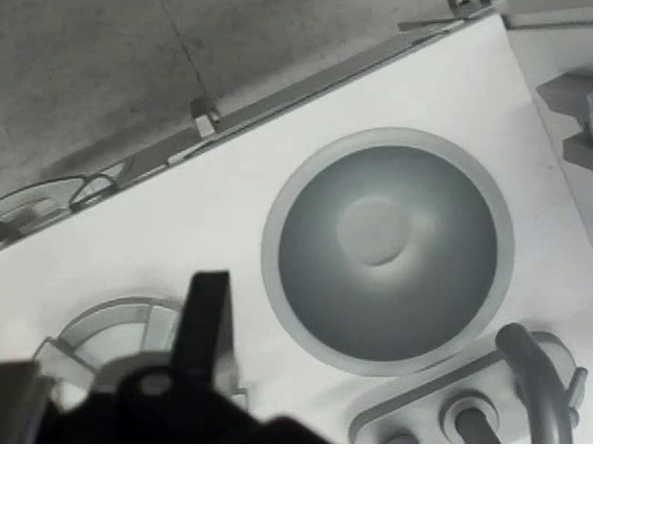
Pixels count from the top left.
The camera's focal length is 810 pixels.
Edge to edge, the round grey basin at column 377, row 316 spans 6.5 inches.
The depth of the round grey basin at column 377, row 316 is 21.8 inches.
